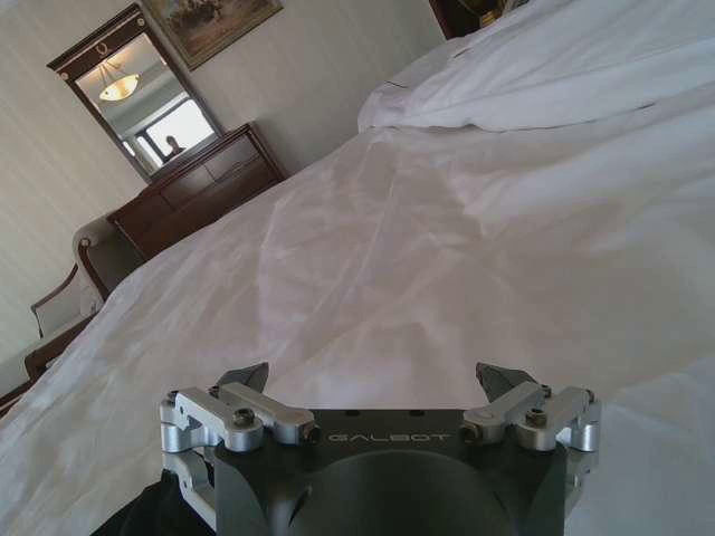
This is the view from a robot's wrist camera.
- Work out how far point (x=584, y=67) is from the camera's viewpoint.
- 0.460 m from the camera.
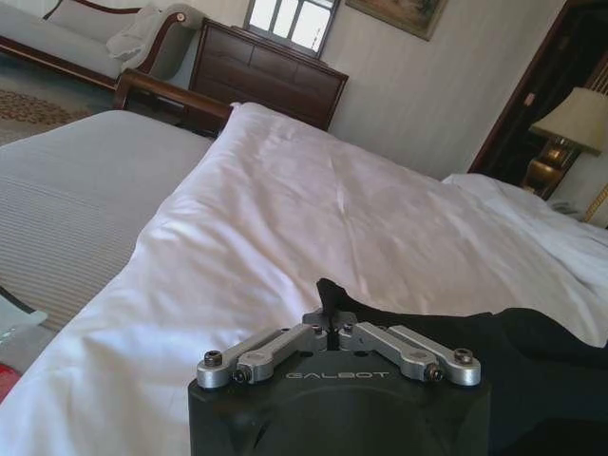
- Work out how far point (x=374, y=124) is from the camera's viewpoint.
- 3.605 m from the camera.
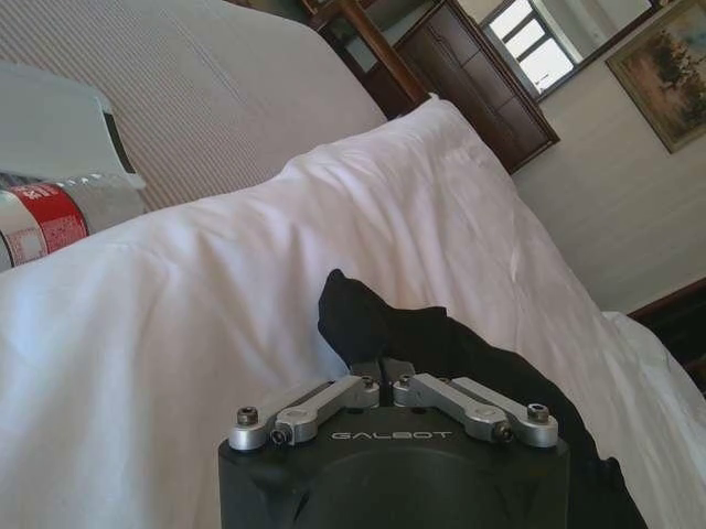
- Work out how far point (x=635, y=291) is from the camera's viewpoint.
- 3.447 m from the camera.
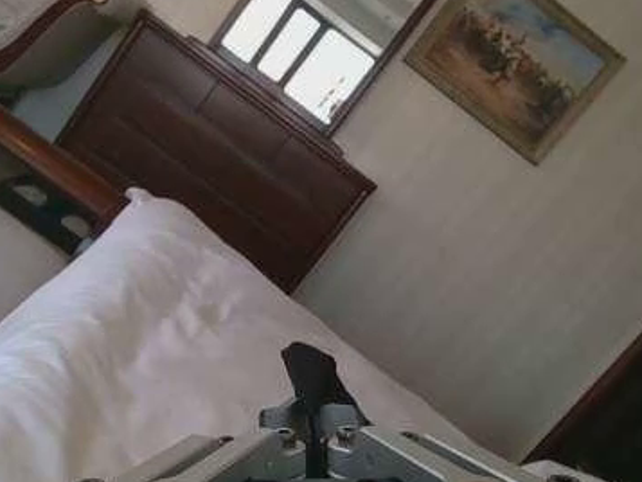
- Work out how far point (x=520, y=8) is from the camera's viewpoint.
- 3.299 m from the camera.
